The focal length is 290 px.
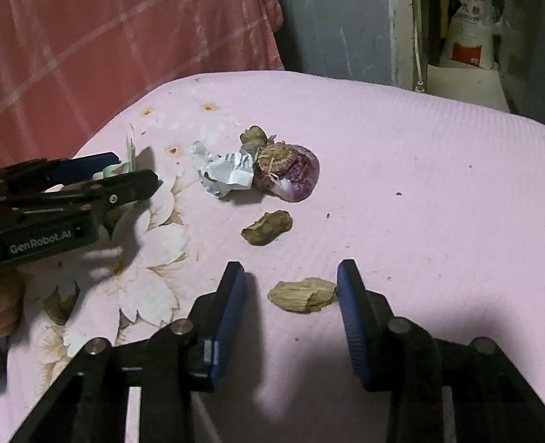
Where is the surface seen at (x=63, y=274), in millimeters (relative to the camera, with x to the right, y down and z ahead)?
(-137, 38, 155)

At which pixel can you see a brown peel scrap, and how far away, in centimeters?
(303, 296), 11.2 centimeters

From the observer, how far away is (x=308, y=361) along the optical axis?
0.10 m

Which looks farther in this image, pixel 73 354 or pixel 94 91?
pixel 94 91

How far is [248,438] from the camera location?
0.277 ft

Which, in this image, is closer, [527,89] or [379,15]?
[379,15]

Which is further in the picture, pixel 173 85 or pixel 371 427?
pixel 173 85

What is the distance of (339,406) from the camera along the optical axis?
86 millimetres

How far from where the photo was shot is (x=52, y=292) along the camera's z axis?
0.484ft

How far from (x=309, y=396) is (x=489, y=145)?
0.16 m

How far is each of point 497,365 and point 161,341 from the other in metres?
0.09

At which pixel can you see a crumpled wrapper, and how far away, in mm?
(224, 172), 151 mm

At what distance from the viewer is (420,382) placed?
51 millimetres

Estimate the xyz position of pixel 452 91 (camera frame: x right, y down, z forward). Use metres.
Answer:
(0.721, -0.508, 0.929)

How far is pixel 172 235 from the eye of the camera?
0.16 m

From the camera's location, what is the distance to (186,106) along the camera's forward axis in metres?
0.23

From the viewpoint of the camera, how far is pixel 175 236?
0.16 m

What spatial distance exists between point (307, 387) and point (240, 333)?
0.117 feet

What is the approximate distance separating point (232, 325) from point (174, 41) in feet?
1.23
